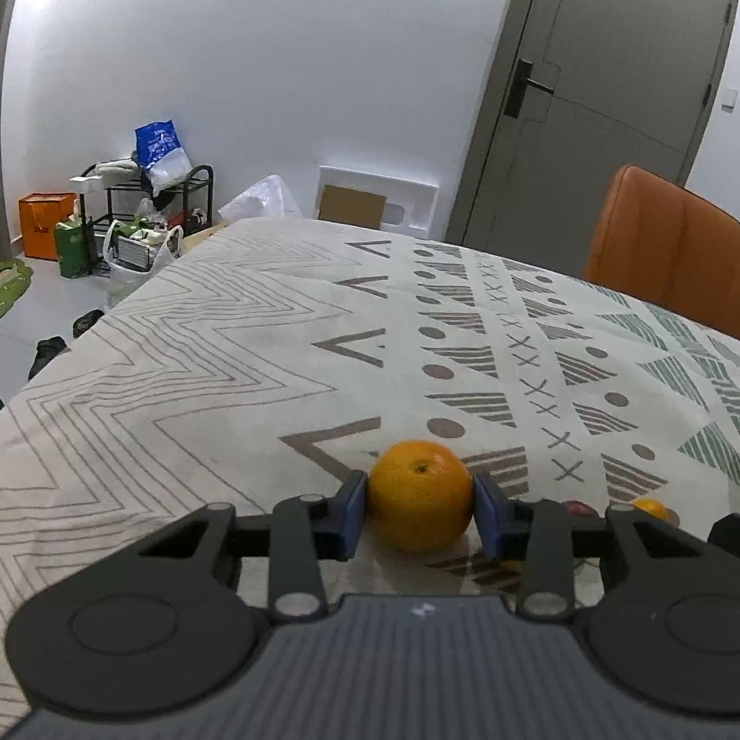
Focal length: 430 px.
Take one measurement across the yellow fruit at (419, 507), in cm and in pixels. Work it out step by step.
Real span ≈ 3.8 cm
Edges: (419, 440), (419, 551)
Apparent span = 551 - 440 = 111 px
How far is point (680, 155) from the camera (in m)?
1.305
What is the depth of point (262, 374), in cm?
21.2
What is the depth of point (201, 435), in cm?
17.0
